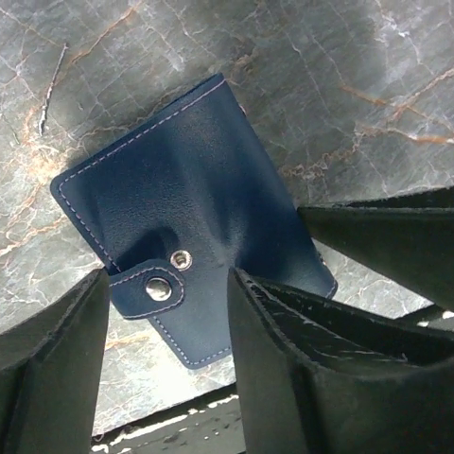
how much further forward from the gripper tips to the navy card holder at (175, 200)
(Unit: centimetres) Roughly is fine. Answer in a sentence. The remaining forward travel before the fingers are even with the navy card holder is 2 cm.
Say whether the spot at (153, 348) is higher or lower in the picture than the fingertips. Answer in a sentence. In the picture, the spot at (153, 348) appears lower than the fingertips.
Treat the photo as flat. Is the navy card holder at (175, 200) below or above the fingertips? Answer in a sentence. The navy card holder at (175, 200) appears above the fingertips in the photo.
